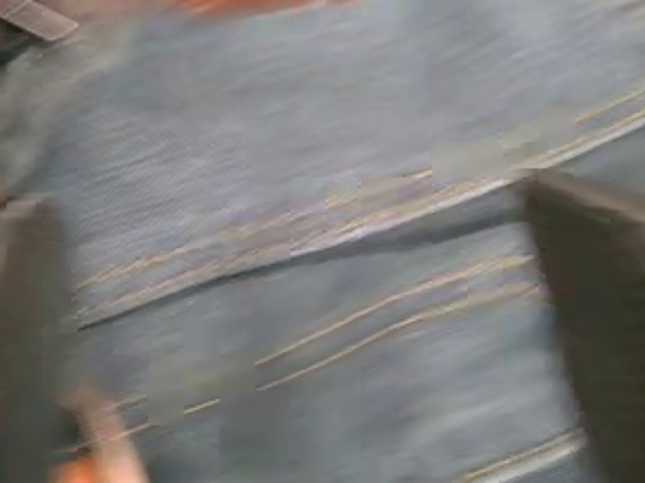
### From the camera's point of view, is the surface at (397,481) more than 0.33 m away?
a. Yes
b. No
b

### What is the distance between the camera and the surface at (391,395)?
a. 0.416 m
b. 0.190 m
b

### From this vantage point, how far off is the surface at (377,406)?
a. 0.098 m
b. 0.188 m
b

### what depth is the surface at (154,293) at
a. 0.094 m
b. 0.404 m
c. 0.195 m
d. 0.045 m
c

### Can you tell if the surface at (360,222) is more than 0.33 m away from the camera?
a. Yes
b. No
b

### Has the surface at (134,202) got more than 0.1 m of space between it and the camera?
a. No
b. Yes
b

